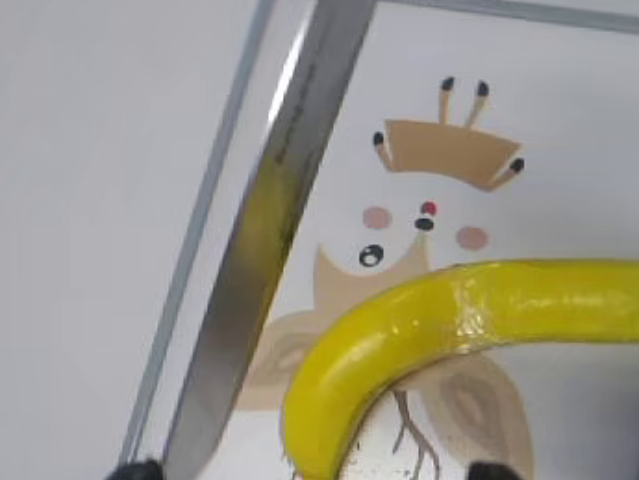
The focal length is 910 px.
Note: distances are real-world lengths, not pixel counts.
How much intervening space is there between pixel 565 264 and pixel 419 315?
0.060 m

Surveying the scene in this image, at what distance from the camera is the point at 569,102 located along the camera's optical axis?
1.300 ft

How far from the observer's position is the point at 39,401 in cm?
44.1

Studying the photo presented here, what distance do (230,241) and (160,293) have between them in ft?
0.143

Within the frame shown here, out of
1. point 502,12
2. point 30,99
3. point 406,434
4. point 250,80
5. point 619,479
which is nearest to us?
point 619,479

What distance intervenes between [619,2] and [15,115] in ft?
0.988

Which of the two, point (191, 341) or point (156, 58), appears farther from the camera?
point (156, 58)

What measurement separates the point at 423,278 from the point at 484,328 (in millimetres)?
32

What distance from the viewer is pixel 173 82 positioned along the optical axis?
0.457m

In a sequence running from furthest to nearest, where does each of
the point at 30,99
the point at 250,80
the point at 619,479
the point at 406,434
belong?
1. the point at 30,99
2. the point at 250,80
3. the point at 406,434
4. the point at 619,479

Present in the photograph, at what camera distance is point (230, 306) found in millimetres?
418

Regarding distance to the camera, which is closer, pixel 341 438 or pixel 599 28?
pixel 341 438

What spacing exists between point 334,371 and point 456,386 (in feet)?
0.177

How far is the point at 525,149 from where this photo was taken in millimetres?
397

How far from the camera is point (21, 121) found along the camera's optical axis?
0.480m

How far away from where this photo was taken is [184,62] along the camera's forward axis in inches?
18.02

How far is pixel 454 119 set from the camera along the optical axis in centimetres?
40.8

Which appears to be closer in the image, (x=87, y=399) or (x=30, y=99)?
(x=87, y=399)

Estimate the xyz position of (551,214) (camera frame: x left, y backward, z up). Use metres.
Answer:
(-0.097, -0.387, 0.011)

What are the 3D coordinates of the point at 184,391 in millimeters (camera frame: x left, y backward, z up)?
(63, -415, -70)

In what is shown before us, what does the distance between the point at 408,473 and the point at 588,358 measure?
0.087 metres

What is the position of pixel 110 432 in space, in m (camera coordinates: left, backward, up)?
(0.100, -0.426, -0.092)

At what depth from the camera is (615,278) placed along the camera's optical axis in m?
0.348
